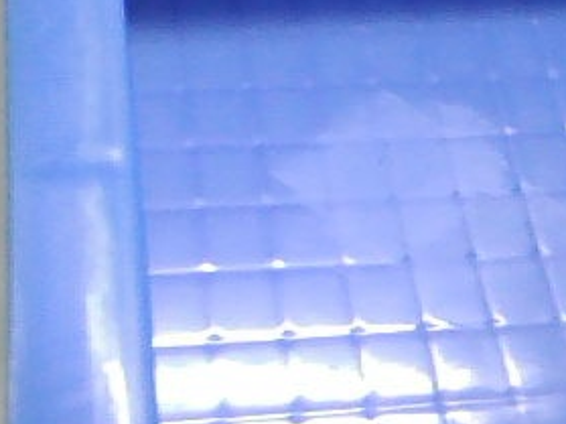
i need the depth for point (136,341)
No need to be exact.
Answer: 5 inches.
How far is point (516,195) from me, looking through this camera? No need to be exact.
Answer: 12 inches.
Work out how far point (548,356) is from the camera's viewpoint. No need to be exact.
Answer: 11 inches.
Where along the depth axis is point (17,159), counting from the camera? No need to be exact.
Answer: 6 inches.
Point (560,274) is how far from the camera? No need to be exact.
Answer: 12 inches.
How far would I have to move to get from point (226,343) to point (136,341) in a straight line? No need to be exact.
Answer: 5 inches.
How distant is point (534,293) from point (17,159)? No need to be exact.
Answer: 7 inches.
Point (534,293) — depth? No need to be exact.
Answer: 12 inches.
